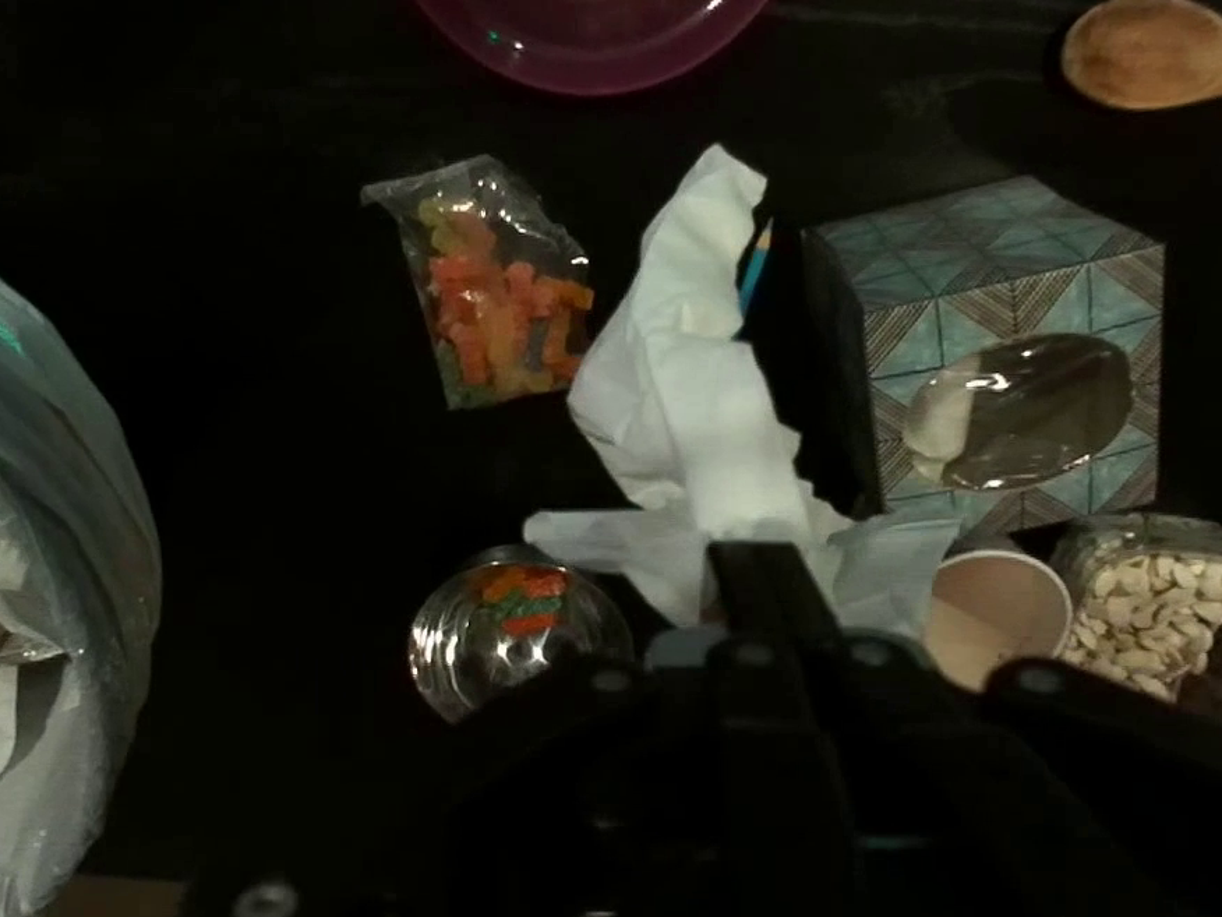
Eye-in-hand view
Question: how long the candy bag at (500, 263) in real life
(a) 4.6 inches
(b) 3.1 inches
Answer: a

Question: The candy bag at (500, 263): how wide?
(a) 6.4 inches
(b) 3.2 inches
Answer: b

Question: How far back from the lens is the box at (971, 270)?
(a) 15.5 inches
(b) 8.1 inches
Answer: a

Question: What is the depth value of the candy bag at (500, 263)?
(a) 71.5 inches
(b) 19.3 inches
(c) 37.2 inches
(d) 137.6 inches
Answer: b

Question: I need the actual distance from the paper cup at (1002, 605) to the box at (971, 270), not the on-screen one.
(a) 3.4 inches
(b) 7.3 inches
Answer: b

